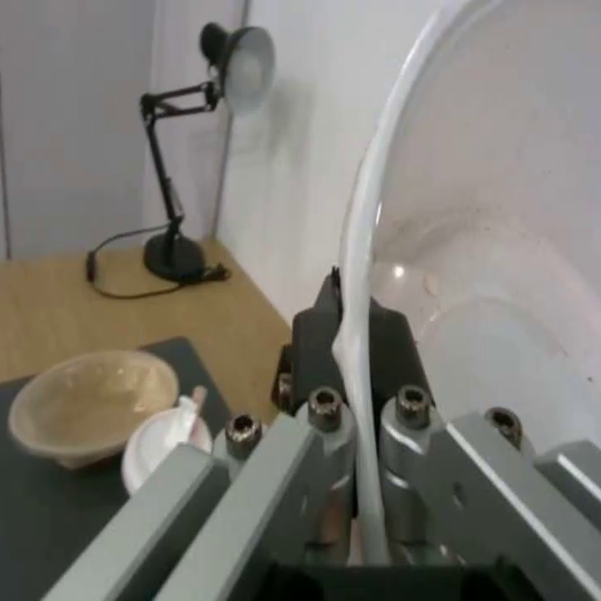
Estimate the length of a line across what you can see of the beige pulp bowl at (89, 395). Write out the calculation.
True size ≈ 14.9 cm
Opposite edges: (74, 358), (114, 453)
Size in the image = √((114 - 74)² + (453 - 358)²) = 103 px
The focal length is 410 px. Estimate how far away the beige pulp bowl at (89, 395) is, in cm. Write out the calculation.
Distance = focal length · true size / size in the image = 410 · 14.9 / 103 = 59.3 cm
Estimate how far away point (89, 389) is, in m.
0.608
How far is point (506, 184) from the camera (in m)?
0.183
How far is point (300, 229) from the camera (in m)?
0.901
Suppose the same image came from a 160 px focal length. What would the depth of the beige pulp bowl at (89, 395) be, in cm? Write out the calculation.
Distance = focal length · true size / size in the image = 160 · 14.9 / 103 = 23.1 cm
